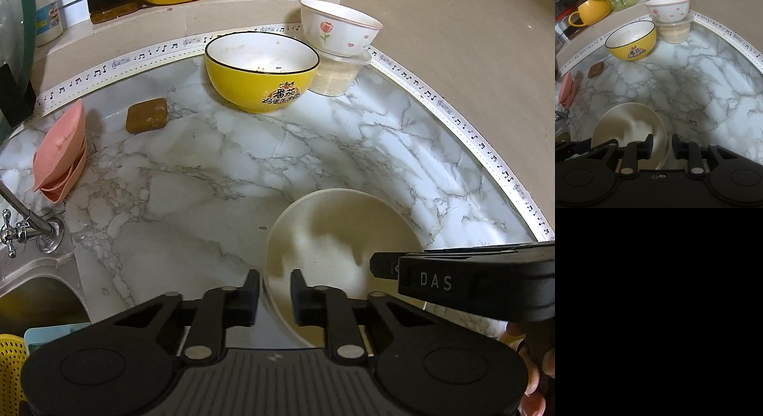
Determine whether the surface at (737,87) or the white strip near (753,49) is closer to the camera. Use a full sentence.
Weighing the surface at (737,87) against the white strip near (753,49) for camera distance, the nearer is the white strip near (753,49).
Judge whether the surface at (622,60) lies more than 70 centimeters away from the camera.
no
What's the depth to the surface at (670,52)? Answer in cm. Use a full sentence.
Measured from the camera, the surface at (670,52) is 28.4 centimeters away.
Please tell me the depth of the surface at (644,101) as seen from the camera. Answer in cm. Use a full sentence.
Relative to the camera, the surface at (644,101) sits at a depth of 23.2 centimeters.
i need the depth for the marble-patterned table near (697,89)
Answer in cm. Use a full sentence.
The camera sees the marble-patterned table near (697,89) at a depth of 21.7 centimeters.
